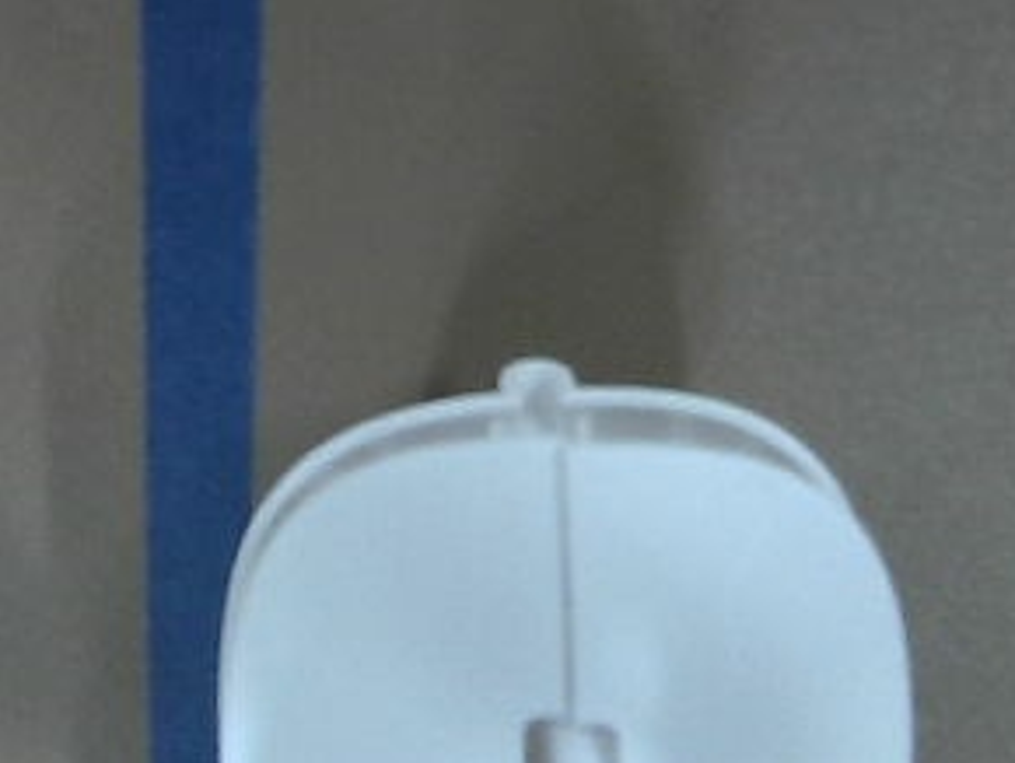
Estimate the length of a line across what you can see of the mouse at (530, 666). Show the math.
True span ≈ 6.2 cm
Edges: (222, 666), (908, 666)
Span in pixels = 908 − 222 = 686 px
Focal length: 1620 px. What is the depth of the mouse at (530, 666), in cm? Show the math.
Depth = focal length × true span / span in pixels = 1620 × 6.2 / 686 = 14.6 cm
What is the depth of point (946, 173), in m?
0.144
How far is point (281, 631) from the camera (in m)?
0.136
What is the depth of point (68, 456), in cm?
14.9
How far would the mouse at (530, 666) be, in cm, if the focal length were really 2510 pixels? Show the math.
Depth = focal length × true span / span in pixels = 2510 × 6.2 / 686 = 22.7 cm
